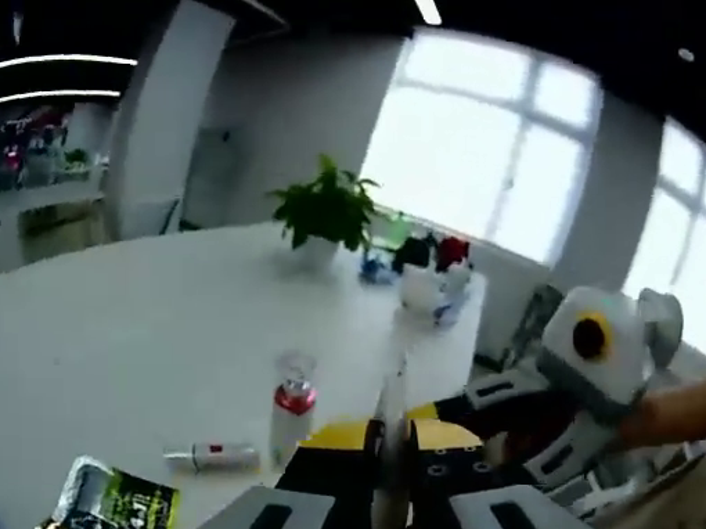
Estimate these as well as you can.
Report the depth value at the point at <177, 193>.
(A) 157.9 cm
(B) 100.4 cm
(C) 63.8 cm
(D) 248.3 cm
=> (D) 248.3 cm
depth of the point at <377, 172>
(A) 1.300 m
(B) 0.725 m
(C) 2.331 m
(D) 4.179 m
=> (C) 2.331 m
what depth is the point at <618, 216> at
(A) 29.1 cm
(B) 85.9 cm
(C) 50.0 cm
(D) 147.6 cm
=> (D) 147.6 cm
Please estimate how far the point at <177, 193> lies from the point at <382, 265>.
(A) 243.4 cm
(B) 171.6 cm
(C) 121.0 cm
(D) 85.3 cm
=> (A) 243.4 cm
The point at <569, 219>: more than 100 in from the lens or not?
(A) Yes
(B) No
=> (B) No
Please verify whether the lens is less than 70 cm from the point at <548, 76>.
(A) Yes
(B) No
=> (B) No
